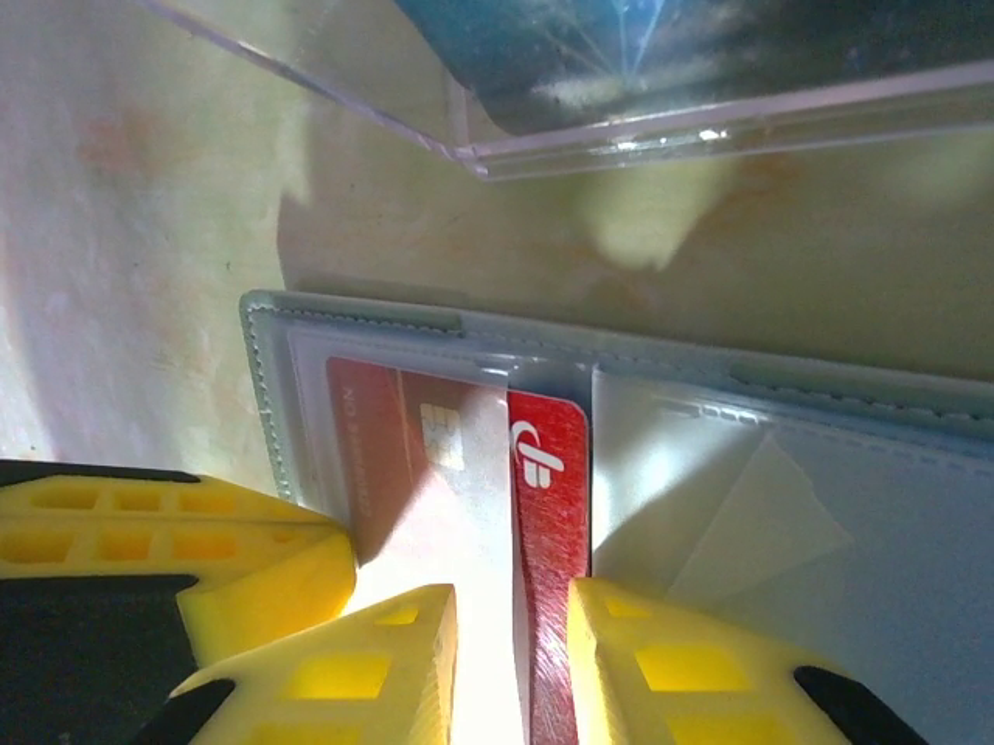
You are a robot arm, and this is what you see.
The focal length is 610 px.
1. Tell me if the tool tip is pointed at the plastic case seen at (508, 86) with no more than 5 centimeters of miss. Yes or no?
No
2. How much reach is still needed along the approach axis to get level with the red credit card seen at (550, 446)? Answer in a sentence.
The approach depth from the fingertips to the red credit card seen at (550, 446) is about 6 millimeters.
